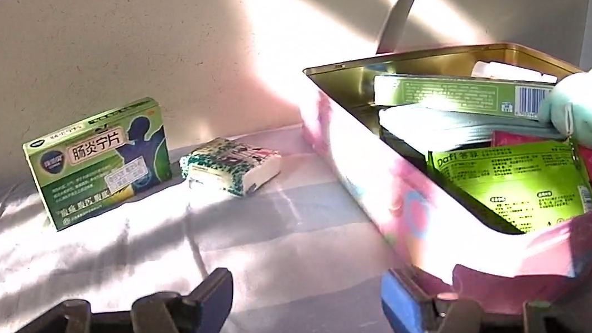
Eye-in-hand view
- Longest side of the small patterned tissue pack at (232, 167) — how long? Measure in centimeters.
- 8.5 centimeters.
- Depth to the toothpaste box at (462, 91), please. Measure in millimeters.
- 359 millimeters.
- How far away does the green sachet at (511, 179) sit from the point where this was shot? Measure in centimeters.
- 24.5 centimeters.
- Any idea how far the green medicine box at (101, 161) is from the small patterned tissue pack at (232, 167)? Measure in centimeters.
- 11.1 centimeters.
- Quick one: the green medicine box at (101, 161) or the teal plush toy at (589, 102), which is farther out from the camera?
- The green medicine box.
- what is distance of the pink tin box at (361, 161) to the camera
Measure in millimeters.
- 292 millimeters.
